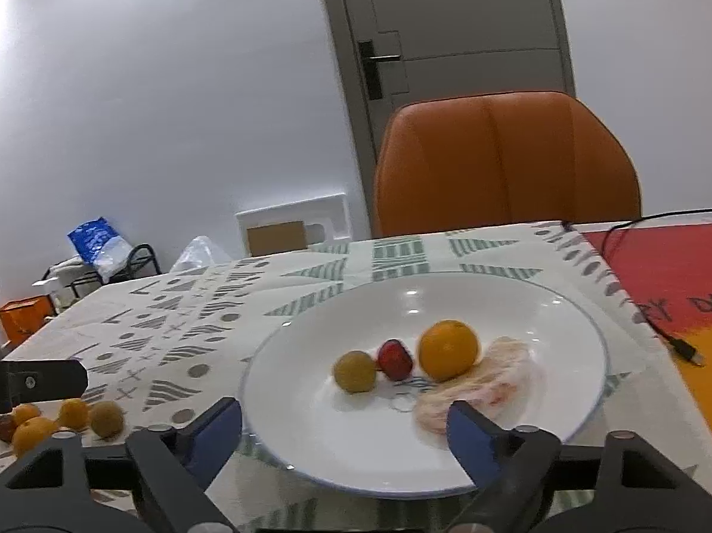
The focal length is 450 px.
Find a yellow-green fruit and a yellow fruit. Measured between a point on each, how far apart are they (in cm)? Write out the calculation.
Yellow-green fruit: at (353, 373), depth ≈ 26.6 cm
Yellow fruit: at (449, 348), depth ≈ 25.1 cm
Gap across the image ≈ 5.7 cm
Depth gap = 26.6 - 25.1 = 1.5 cm
Total distance = √(gap across the image² + depth gap²) = √(5.7² + 1.5²) = 5.9 cm
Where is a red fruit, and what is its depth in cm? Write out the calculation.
Pixel: (393, 359)
Edges: (381, 346), (409, 374)
Span in the image = √((409 - 381)² + (374 - 346)²) = 40 px
Real span ≈ 2.5 cm
Distance = focal length · real span / span in the image = 450 · 2.5 / 40 = 28.1 cm
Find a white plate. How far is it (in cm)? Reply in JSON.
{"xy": [364, 442], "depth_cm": 23.4}
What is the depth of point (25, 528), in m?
0.048
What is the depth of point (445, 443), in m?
0.220
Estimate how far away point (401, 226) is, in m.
0.686
